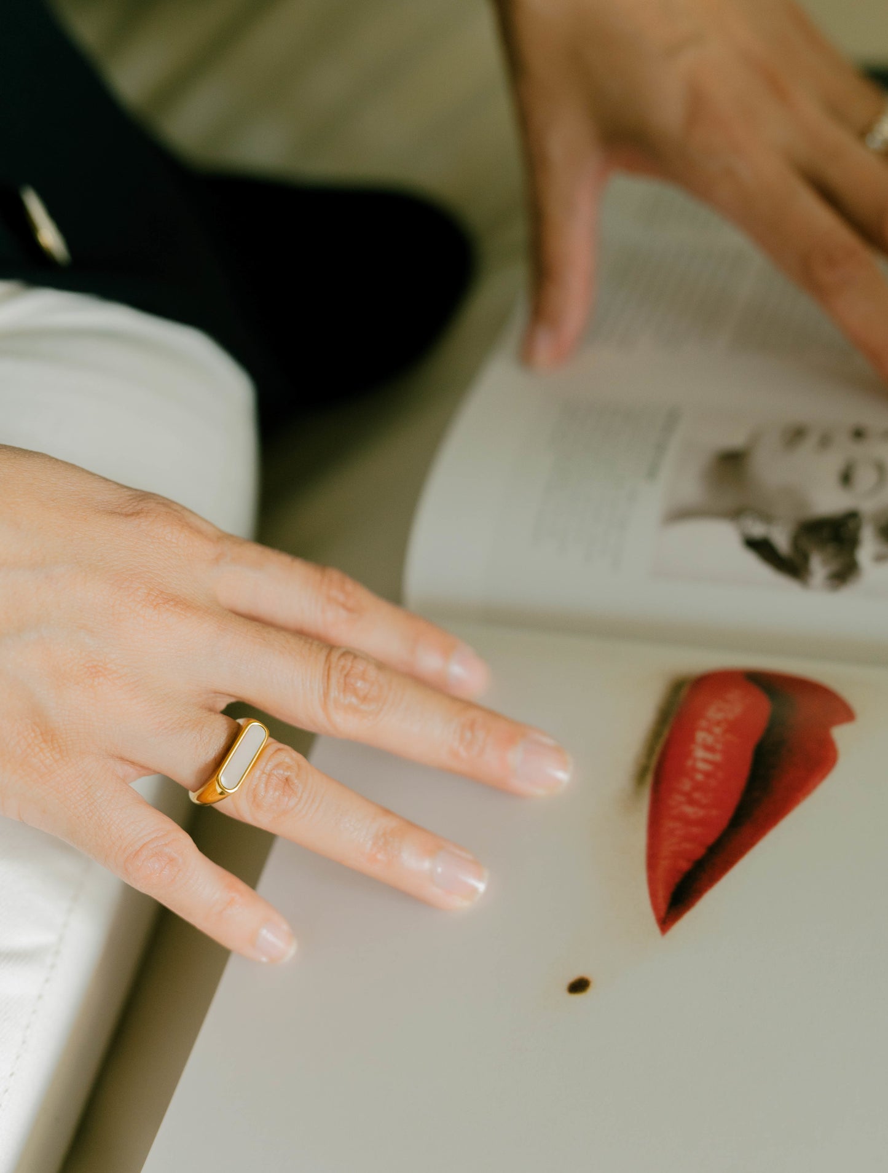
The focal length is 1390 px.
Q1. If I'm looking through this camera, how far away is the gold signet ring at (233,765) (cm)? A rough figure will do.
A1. approx. 27 centimetres

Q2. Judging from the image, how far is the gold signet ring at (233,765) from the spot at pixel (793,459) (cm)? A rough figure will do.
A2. approx. 15 centimetres

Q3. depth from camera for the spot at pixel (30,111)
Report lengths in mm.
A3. approx. 338 millimetres

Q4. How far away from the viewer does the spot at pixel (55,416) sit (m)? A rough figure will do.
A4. approx. 0.29 metres

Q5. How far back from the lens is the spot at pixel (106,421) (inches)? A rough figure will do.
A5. approx. 12 inches

